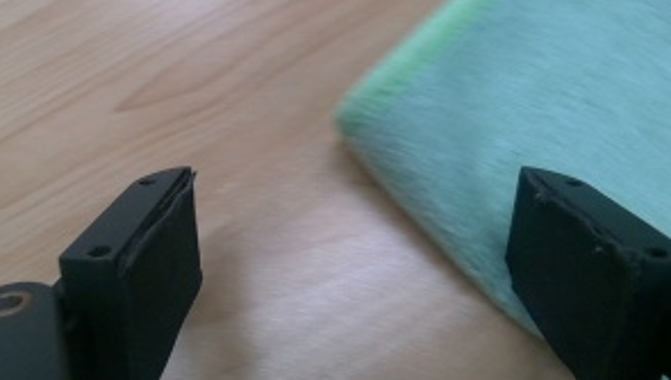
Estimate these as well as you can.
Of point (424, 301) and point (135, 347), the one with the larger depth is point (424, 301).
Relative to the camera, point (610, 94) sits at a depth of 5.0 inches.
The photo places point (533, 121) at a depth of 4.9 inches.
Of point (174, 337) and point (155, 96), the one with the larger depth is point (155, 96).
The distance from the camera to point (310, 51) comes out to 5.4 inches.
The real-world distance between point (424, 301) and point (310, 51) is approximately 2.9 inches.
